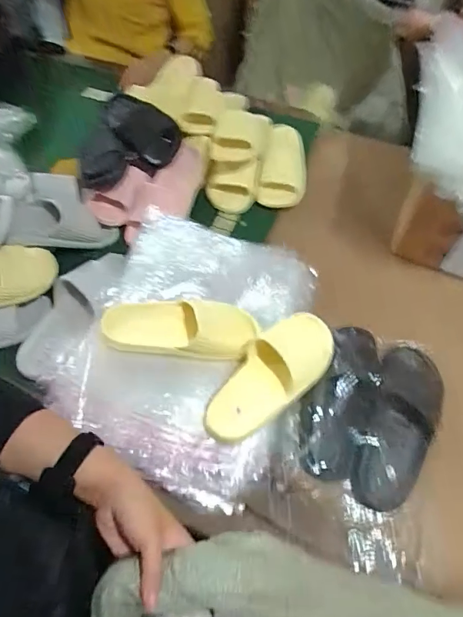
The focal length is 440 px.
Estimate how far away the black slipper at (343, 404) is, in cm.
70.6
